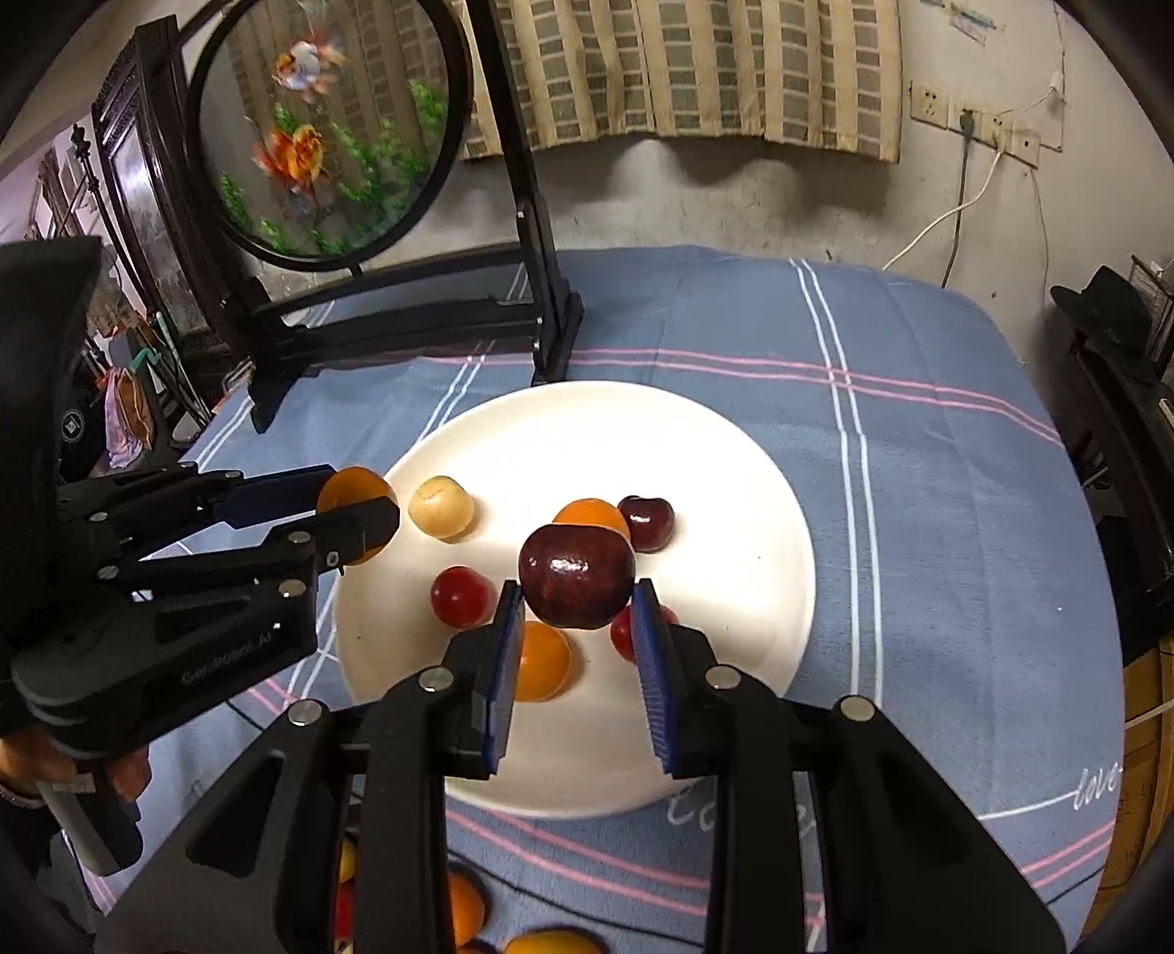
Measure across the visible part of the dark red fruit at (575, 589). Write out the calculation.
Actual span: about 3.0 cm
Edges: (573, 628), (579, 525)
Span in the image = sqrt((579 - 573)^2 + (628 - 525)^2) = 103 px
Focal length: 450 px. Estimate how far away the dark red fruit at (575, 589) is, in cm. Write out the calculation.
Distance from the camera = focal length * actual span / span in the image = 450 * 3.0 / 103 = 13.1 cm
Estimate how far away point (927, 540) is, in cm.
20.2
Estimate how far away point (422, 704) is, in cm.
6.8
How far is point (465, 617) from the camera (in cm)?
21.7
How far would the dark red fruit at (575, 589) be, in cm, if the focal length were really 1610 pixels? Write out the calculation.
Distance from the camera = focal length * actual span / span in the image = 1610 * 3.0 / 103 = 46.9 cm
